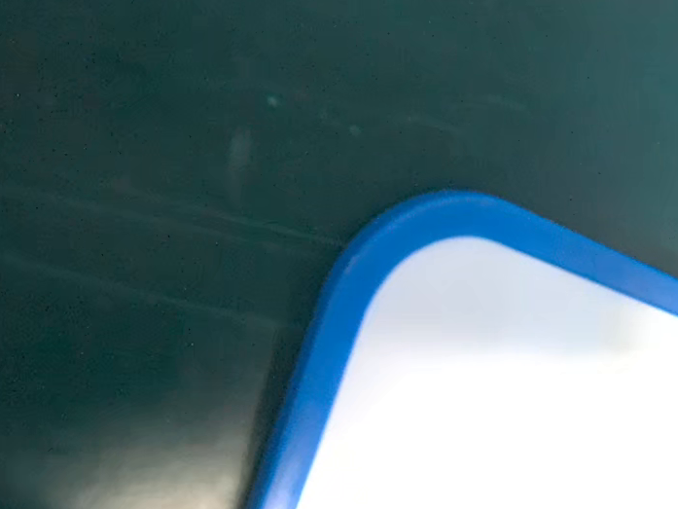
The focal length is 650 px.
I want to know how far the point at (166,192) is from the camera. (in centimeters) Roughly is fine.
9 cm.
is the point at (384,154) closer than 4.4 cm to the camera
No.
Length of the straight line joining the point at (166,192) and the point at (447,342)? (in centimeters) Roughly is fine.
4 cm.
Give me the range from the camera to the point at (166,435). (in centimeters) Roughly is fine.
9 cm.
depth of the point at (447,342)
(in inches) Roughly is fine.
4 in.
